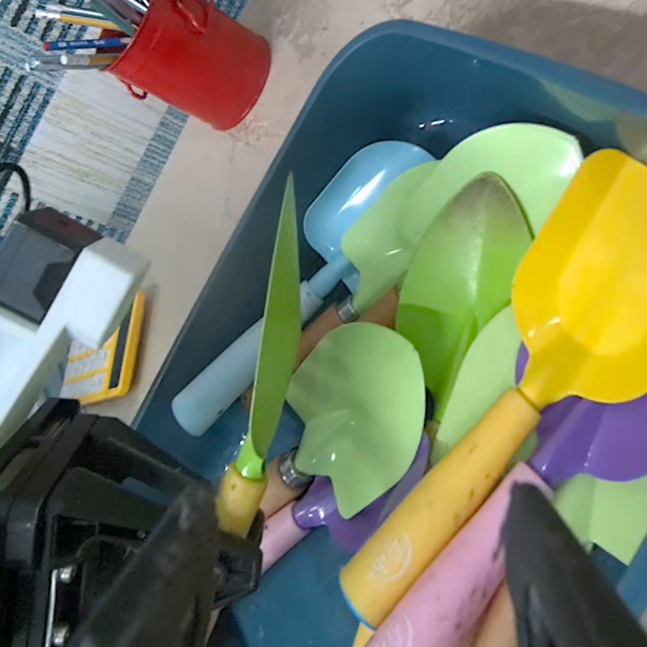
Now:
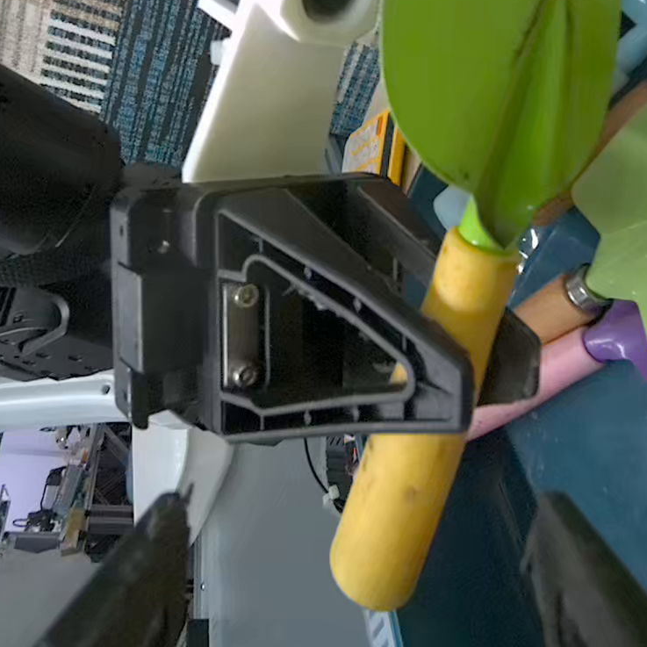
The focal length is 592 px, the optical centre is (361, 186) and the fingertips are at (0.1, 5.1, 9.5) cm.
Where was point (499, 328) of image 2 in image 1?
[251, 528]
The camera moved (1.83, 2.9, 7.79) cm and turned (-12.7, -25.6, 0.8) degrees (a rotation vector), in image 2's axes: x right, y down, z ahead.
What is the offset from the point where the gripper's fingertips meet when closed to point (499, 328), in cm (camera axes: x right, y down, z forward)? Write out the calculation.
In image 1: (251, 528)
Lens distortion: small, but non-square pixels can throw off triangulation
Estimated depth: about 14.9 cm
Right of the camera: about 3.5 cm
Down from the camera: about 3.3 cm
Offset = (right, down, depth) - fingertips = (3.5, 3.3, 14.9) - (0.1, 5.1, 9.5) = (3.4, -1.8, 5.4) cm
Between the fingers? no
